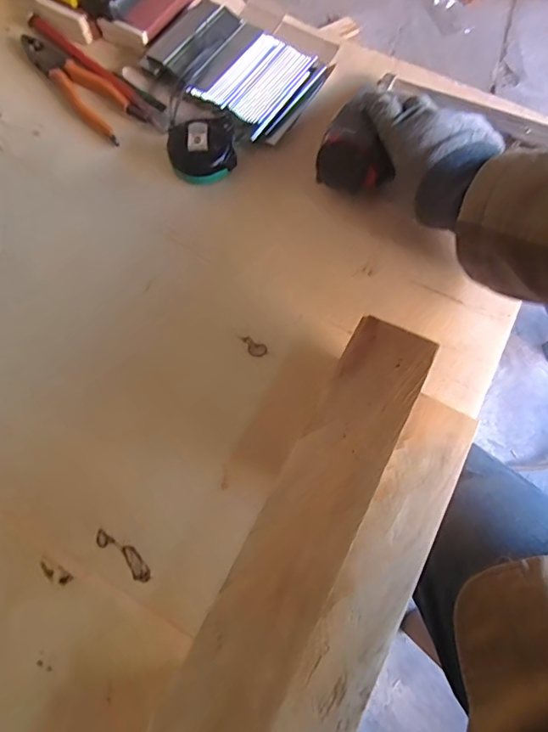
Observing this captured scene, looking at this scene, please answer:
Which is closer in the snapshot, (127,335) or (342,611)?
(342,611)

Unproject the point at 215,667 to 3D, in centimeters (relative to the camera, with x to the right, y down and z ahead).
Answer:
(-3.2, 16.7, 26.2)

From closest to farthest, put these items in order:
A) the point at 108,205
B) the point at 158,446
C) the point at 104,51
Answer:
the point at 158,446
the point at 108,205
the point at 104,51

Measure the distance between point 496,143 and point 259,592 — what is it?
1.330 feet

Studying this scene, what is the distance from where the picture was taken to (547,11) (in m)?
1.366

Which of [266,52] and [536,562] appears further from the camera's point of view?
[266,52]

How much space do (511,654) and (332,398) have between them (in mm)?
273

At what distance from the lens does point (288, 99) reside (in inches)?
20.56

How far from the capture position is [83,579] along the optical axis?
0.377 m

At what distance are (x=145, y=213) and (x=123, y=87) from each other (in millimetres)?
160

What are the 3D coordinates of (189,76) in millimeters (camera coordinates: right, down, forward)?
(-93, -319, 521)

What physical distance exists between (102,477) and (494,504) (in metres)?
0.363

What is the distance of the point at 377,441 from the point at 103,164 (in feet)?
1.375

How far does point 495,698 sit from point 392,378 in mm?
280

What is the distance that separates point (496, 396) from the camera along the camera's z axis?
1061 mm

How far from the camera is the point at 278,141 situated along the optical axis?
0.511 metres

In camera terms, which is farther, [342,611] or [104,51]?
[104,51]

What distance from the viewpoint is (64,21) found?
0.545 m

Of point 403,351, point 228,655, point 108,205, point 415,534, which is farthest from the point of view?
point 108,205

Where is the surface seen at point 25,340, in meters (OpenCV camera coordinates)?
(-0.234, -0.024, 0.444)

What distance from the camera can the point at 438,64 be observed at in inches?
56.04

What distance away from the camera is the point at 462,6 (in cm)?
139.7

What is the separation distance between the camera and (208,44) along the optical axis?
0.529 meters
